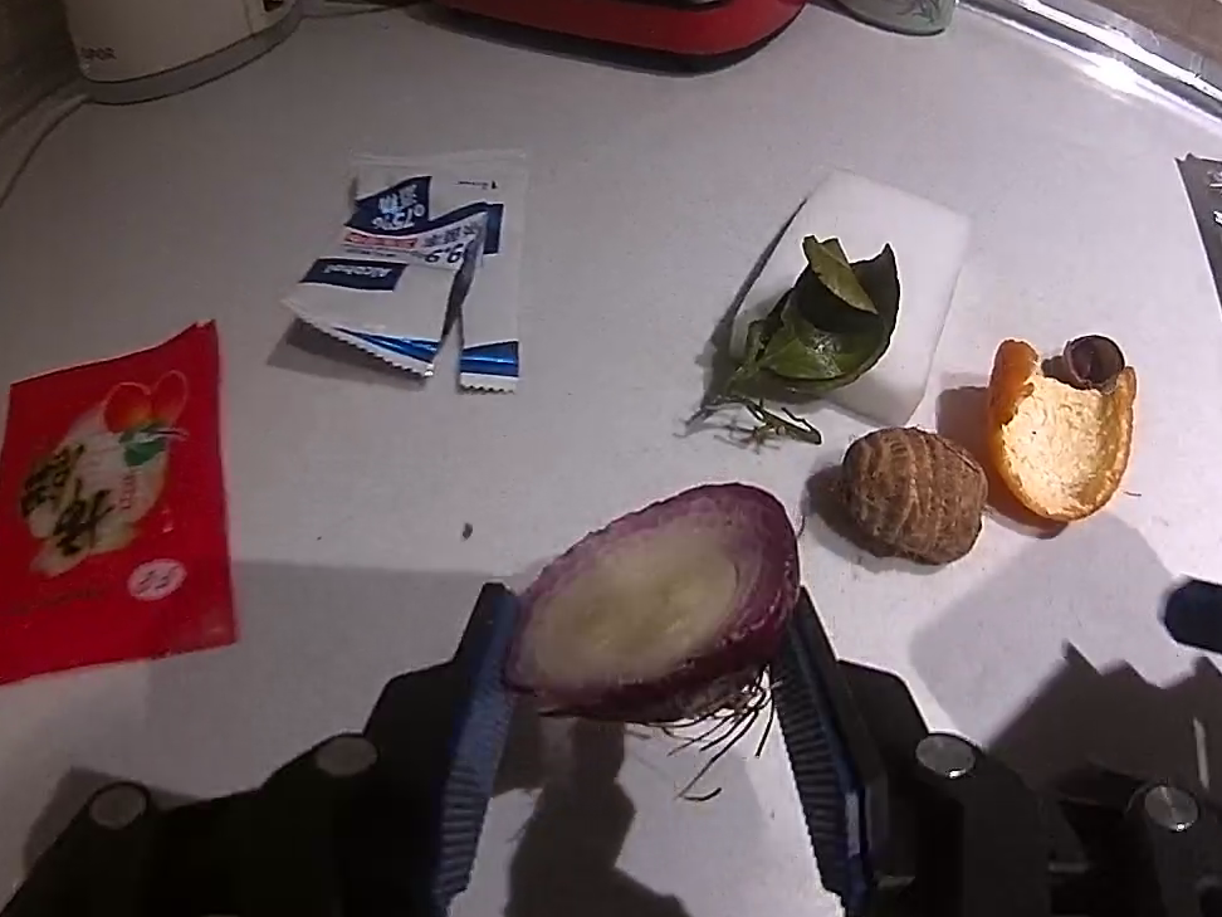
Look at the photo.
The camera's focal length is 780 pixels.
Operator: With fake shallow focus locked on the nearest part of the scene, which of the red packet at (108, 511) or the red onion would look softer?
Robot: the red packet
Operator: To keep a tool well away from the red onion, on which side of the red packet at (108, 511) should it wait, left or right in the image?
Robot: left
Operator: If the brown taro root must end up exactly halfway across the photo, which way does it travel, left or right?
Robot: left
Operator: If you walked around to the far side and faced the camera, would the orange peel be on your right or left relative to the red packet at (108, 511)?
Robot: left
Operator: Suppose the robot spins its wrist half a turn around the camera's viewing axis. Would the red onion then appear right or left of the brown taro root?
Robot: right
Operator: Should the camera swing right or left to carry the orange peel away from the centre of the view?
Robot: left
